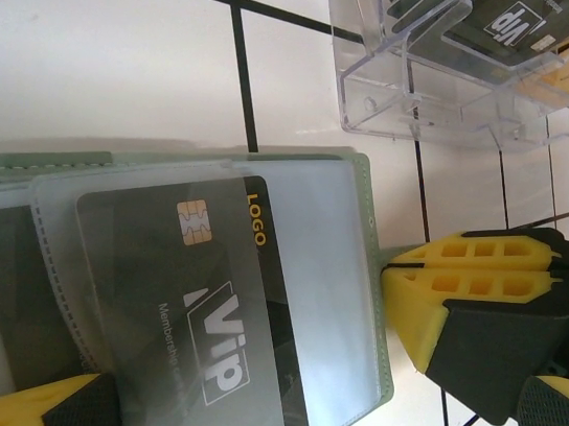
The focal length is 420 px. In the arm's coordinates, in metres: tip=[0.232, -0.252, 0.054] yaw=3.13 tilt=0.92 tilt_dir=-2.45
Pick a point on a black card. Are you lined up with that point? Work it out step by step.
Black card: at (42, 352)
Going straight down, the gripper lands at: (243, 373)
Error right in the picture ~ -0.046 m
Error up in the picture ~ 0.010 m
Picture right, in the arm's axes = (cos(yaw), sin(yaw)) = (cos(3.13), sin(3.13)) = (-1.000, 0.012)
Picture up, in the arm's axes = (-sin(yaw), cos(yaw)) = (-0.012, -1.000)
Move = error right * picture right + error up * picture up = -0.046 * (-1.000, 0.012) + 0.010 * (-0.012, -1.000) = (0.046, -0.011) m
Target = tip + move = (0.232, -0.252) + (0.046, -0.011) = (0.278, -0.263) m
Distance to move = sqrt(0.046**2 + (-0.011)**2) = 0.047 m
Lined up (within 0.02 m)? 0.047 >= 0.02, so no
